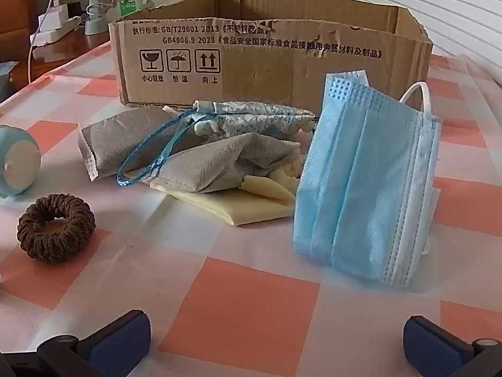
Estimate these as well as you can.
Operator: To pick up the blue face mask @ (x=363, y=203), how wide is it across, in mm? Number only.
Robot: 63
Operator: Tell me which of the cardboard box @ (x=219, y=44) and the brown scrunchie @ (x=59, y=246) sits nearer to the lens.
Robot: brown scrunchie
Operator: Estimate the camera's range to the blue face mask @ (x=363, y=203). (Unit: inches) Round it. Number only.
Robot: 7
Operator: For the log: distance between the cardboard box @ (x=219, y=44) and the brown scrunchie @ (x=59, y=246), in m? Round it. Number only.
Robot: 0.19
